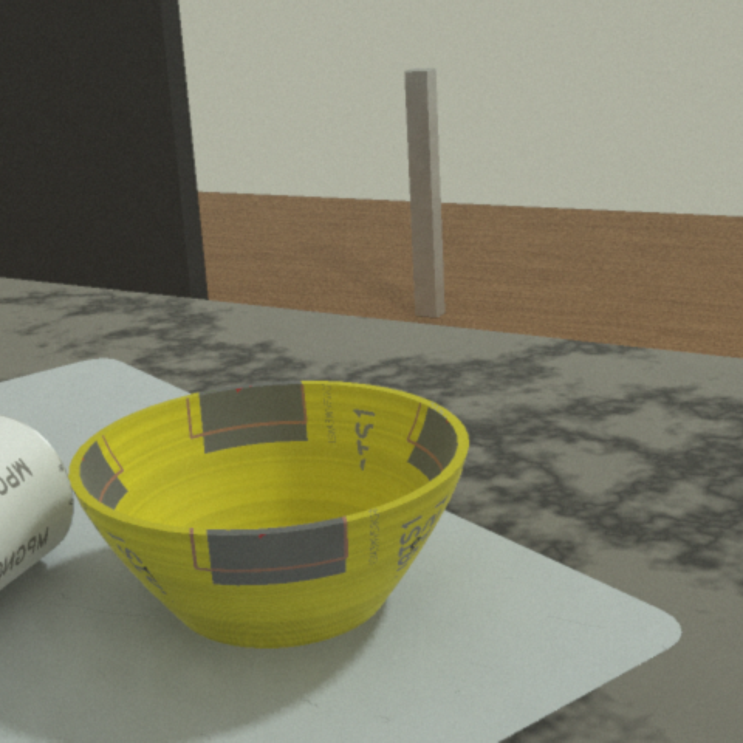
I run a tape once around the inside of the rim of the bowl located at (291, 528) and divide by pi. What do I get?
4.5 inches
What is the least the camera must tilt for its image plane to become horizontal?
71°
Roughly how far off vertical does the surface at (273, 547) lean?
17°
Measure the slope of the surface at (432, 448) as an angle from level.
67°
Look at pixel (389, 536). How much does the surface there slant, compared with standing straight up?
23°
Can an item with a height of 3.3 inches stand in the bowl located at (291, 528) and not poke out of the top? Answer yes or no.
no
